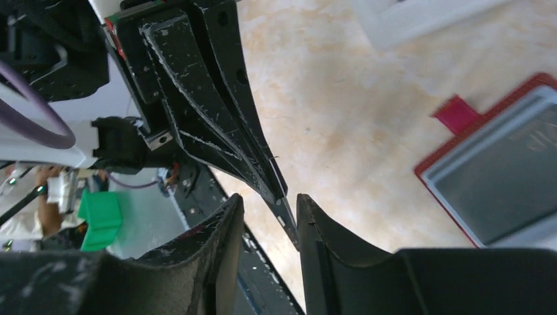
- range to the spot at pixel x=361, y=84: 0.27 m
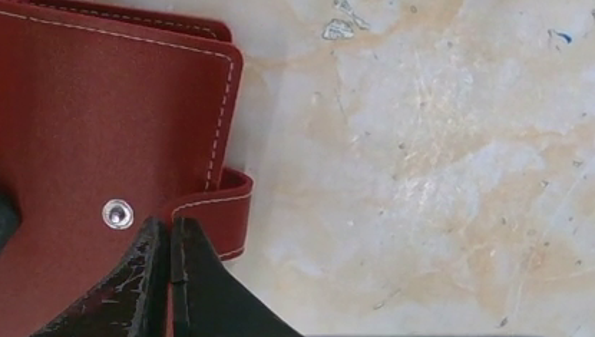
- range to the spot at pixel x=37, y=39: 0.14 m
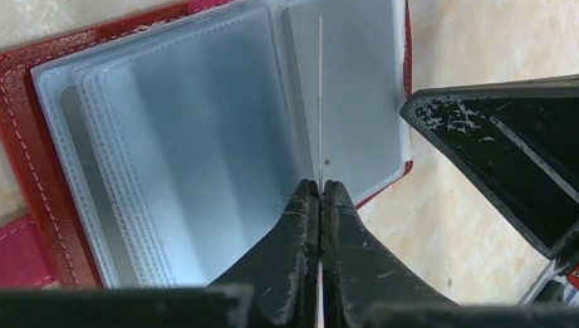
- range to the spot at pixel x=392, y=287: 0.08 m
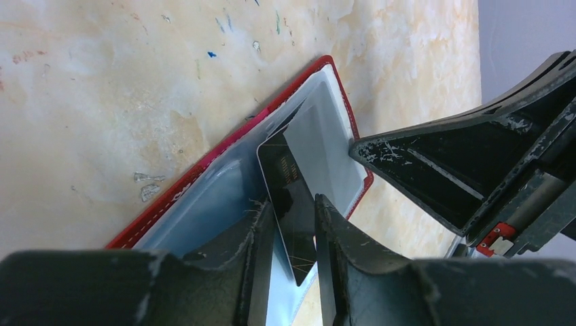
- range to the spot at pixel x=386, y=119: 0.24 m
